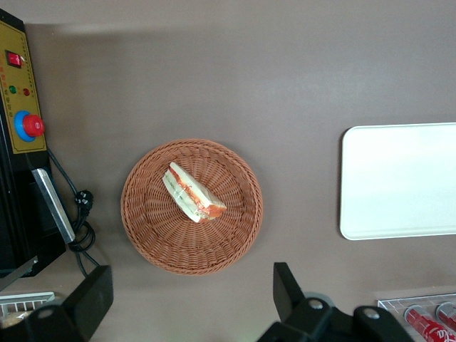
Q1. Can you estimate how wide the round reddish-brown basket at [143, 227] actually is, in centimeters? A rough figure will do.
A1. My estimate is 29 centimeters.

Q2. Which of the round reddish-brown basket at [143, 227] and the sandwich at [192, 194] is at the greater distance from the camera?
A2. I'd go with the round reddish-brown basket.

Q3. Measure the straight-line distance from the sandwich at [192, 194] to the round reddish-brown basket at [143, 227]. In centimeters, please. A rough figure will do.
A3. The distance is about 17 centimeters.

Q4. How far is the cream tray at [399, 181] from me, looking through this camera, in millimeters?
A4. That's 636 millimeters.

